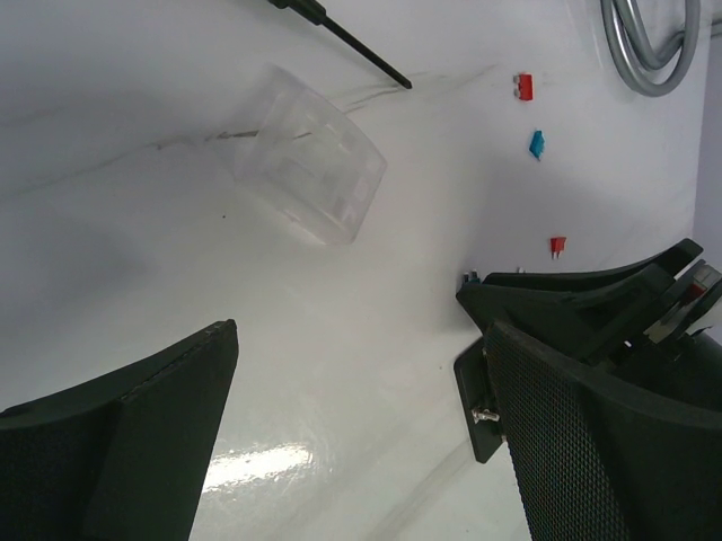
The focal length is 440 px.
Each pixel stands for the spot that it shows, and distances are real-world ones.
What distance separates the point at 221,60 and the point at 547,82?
11.11 inches

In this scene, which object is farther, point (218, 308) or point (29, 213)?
point (218, 308)

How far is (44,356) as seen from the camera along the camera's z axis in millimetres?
149

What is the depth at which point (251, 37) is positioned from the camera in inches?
7.49

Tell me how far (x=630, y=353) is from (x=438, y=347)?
110 mm

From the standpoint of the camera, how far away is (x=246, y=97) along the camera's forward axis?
19.1 centimetres

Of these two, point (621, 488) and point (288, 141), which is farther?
point (288, 141)

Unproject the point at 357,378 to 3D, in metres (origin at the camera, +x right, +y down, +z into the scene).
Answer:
(-0.002, 0.057, 0.240)

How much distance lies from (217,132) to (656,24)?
562 mm

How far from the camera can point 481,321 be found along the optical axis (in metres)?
0.282

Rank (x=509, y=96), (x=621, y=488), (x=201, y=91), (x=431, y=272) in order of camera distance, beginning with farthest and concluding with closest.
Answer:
(x=509, y=96) > (x=431, y=272) > (x=201, y=91) > (x=621, y=488)

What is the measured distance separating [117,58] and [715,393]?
27.5 cm

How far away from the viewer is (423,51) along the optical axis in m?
0.261

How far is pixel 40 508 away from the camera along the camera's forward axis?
0.062 metres

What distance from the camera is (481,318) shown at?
0.281 metres

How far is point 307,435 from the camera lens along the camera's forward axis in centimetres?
22.0

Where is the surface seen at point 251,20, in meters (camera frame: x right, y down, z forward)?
(-0.048, -0.109, 0.190)

